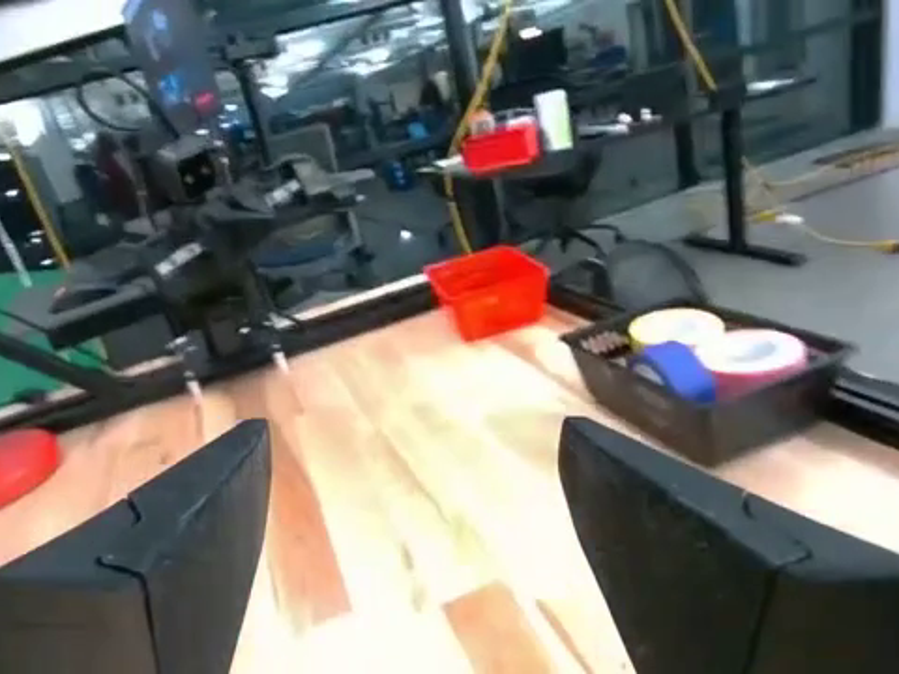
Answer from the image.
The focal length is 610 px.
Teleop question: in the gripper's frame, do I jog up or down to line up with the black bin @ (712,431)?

down

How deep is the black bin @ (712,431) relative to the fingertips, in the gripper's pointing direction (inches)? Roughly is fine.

8

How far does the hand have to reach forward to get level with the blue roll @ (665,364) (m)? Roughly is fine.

0.26

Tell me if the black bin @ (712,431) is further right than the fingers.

yes

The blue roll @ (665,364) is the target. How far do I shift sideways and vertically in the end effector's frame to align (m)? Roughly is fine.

right by 0.18, then down by 0.09

